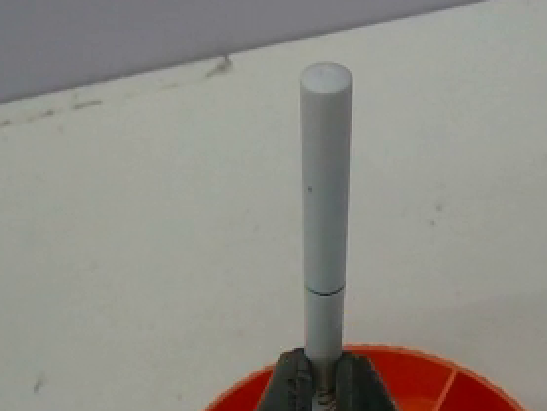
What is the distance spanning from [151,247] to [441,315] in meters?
0.16

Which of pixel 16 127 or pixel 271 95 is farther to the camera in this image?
pixel 16 127

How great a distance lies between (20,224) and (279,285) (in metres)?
0.16

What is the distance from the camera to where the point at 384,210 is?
37.4cm

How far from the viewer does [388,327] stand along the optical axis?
0.35 m

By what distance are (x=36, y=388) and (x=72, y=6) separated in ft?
0.65

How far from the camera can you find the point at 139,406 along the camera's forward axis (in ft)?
1.22

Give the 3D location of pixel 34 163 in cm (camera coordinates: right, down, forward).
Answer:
(-13.8, -2.4, 46.3)

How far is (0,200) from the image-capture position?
459 millimetres

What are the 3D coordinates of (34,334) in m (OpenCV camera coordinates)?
(-0.124, 0.068, 0.411)

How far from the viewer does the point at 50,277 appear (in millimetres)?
423

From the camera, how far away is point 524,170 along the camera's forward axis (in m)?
0.36

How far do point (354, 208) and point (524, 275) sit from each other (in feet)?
0.29

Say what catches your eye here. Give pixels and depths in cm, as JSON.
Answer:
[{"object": "slim pale stick", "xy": [320, 200], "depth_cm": 12.5}]

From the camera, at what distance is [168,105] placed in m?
0.45

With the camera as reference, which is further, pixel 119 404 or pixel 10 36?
pixel 10 36

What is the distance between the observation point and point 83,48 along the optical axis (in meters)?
0.45

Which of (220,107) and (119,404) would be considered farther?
(220,107)
